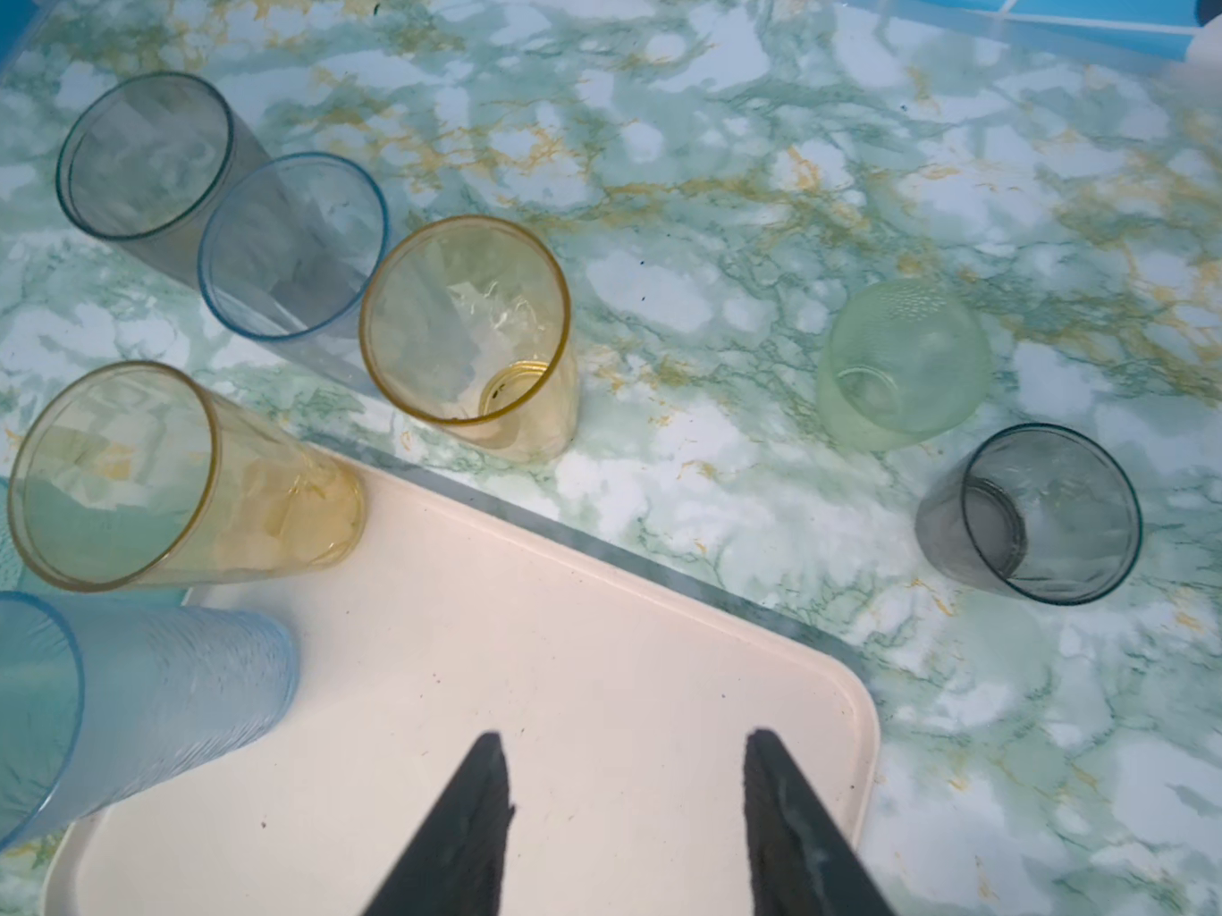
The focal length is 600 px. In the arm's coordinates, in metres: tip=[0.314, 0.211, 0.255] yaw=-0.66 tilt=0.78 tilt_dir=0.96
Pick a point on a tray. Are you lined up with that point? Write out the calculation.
Tray: pixel (464, 631)
Where the gripper would land if lowered vertically: (632, 674)
Error right in the image ≈ -0.095 m
Error up in the image ≈ 0.019 m
Image right, in the arm's axes = (cos(yaw), sin(yaw)) = (cos(-0.66), sin(-0.66)) = (0.790, -0.613)
Image up, in the arm's axes = (-sin(yaw), cos(yaw)) = (0.613, 0.790)
Move = error right * image right + error up * image up = -0.095 * (0.790, -0.613) + 0.019 * (0.613, 0.790) = (-0.063, 0.073) m
Goal = tip + move = (0.314, 0.211) + (-0.063, 0.073) = (0.251, 0.284) m
Length of the move = sqrt((-0.063)^2 + 0.073^2) = 0.096 m
Lined up (within 0.02 m)? 0.096 >= 0.02, so no
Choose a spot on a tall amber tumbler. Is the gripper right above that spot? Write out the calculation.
Tall amber tumbler: pixel (196, 523)
Where the gripper would land if lowered vertically: (632, 674)
Error right in the image ≈ -0.158 m
Error up in the image ≈ 0.053 m
Image right, in the arm's axes = (cos(yaw), sin(yaw)) = (cos(-0.66), sin(-0.66)) = (0.790, -0.613)
Image up, in the arm's axes = (-sin(yaw), cos(yaw)) = (0.613, 0.790)
Move = error right * image right + error up * image up = -0.158 * (0.790, -0.613) + 0.053 * (0.613, 0.790) = (-0.092, 0.139) m
Goal = tip + move = (0.314, 0.211) + (-0.092, 0.139) = (0.222, 0.350) m
Length of the move = sqrt((-0.092)^2 + 0.139^2) = 0.167 m
Lined up (within 0.02 m)? 0.167 >= 0.02, so no
